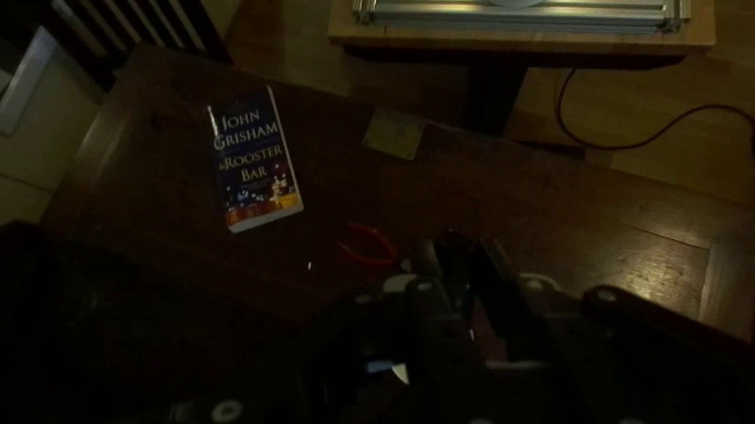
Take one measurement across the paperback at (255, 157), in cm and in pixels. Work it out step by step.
True span ≈ 10.4 cm
Edge pixels: (216, 169), (288, 149)
Apparent span = √((288 − 216)² + (169 − 149)²) = 75 px
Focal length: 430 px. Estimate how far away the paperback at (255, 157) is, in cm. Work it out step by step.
Distance = focal length × true span ÷ apparent span = 430 × 10.4 ÷ 75 = 59.6 cm
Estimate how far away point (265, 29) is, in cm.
158.9
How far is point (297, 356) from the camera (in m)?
0.10
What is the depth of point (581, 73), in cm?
143.3
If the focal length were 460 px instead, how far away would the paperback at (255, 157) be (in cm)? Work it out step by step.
Distance = focal length × true span ÷ apparent span = 460 × 10.4 ÷ 75 = 63.8 cm
